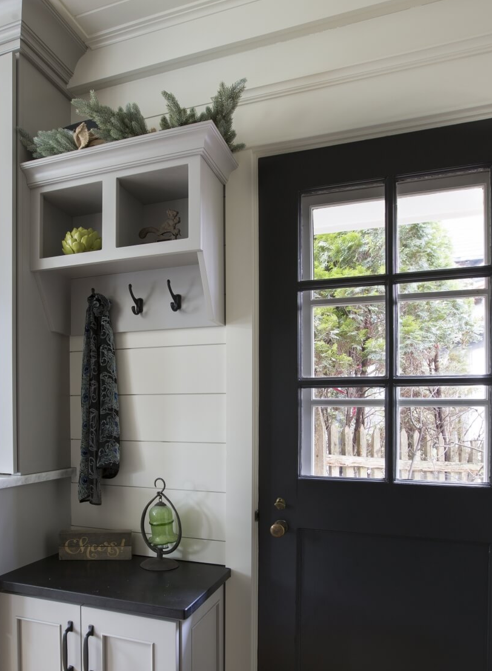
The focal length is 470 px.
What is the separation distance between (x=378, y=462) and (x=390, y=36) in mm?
1289

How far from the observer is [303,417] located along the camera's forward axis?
1491mm

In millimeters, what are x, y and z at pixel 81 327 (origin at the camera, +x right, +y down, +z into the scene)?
(-614, -31, 1763)

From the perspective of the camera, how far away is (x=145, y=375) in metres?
1.67

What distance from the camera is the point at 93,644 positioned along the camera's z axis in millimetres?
1315

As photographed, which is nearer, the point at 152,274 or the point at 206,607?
the point at 206,607

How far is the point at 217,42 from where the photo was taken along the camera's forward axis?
1.57 metres

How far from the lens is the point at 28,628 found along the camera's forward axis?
4.60ft

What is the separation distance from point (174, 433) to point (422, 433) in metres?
0.80

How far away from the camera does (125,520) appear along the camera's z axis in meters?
1.67

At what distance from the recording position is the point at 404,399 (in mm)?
1393

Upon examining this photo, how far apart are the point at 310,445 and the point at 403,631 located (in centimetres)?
58

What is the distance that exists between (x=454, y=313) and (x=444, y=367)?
16 centimetres

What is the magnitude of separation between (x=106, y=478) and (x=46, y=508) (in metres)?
0.23

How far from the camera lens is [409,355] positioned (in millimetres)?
1398

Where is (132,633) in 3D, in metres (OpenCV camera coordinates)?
(-0.31, 0.81, 1.27)

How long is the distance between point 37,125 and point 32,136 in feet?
0.24

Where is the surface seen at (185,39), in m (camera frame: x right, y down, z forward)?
(-0.21, -1.01, 1.62)

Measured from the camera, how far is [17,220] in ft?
5.21

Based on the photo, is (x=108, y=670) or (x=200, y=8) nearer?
(x=108, y=670)

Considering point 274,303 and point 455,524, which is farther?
point 274,303
